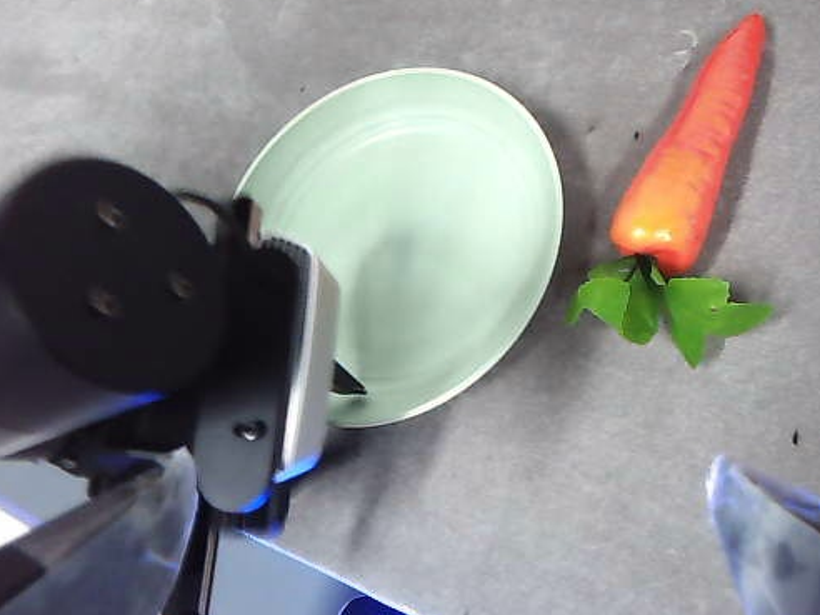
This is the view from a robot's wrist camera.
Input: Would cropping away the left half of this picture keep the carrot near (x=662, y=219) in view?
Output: yes
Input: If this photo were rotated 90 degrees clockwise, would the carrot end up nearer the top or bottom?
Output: bottom
